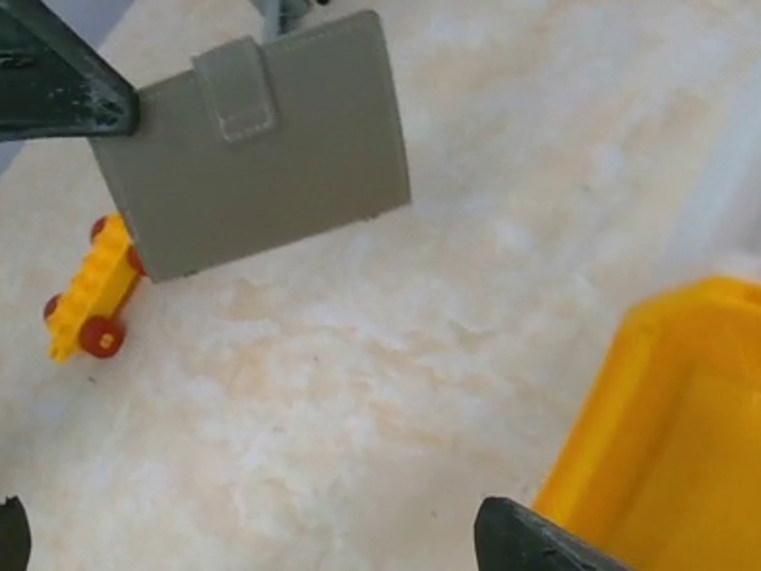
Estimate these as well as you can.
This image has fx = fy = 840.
Moving the small orange toy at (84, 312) horizontally to reach the grey card holder at (260, 159): right or left?

right

Is the grey card holder at (260, 159) too wide for a parallel gripper with a 30 mm stroke?

yes

So to get the grey card holder at (260, 159) to the small orange toy, are we moving it closer to the camera or farther from the camera?

farther

